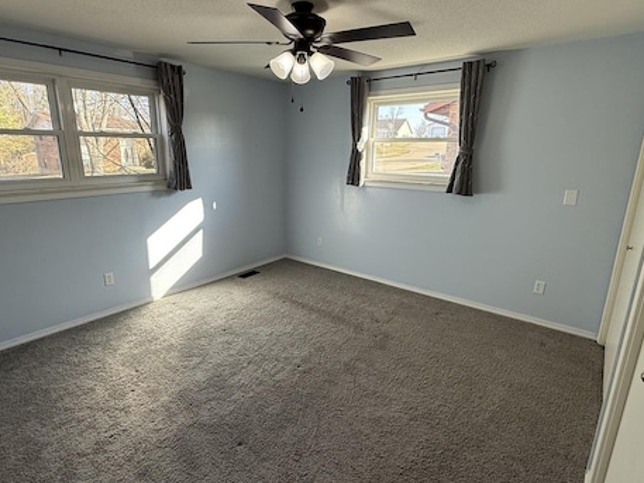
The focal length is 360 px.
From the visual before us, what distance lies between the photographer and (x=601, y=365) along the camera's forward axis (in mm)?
2662

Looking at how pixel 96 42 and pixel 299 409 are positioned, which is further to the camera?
pixel 96 42

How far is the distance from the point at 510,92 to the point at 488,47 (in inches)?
16.9

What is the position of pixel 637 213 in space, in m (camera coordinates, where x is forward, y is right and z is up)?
(2.56, 2.16, 0.20)

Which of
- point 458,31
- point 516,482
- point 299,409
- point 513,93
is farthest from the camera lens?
point 513,93

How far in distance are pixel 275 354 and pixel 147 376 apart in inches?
35.2

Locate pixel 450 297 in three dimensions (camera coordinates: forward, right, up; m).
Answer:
(3.72, 1.30, -0.58)

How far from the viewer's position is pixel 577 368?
8.58ft

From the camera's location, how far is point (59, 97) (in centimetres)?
269

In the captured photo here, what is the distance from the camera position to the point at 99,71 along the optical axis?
2.85 m

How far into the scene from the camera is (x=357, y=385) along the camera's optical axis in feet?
7.79

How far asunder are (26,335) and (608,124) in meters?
4.72

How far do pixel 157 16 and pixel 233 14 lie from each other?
0.49 meters

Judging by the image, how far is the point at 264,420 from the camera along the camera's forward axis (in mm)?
2038

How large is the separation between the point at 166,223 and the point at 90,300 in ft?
3.21

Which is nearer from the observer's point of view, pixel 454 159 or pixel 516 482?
pixel 516 482

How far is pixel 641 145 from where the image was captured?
2560 millimetres

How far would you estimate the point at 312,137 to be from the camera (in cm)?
440

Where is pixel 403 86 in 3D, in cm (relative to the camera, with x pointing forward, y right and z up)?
(362, 81, 156)

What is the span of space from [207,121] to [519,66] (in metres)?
2.93

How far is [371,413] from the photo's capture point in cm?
213

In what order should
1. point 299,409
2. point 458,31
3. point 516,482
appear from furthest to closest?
1. point 458,31
2. point 299,409
3. point 516,482

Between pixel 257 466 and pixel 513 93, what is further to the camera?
pixel 513 93
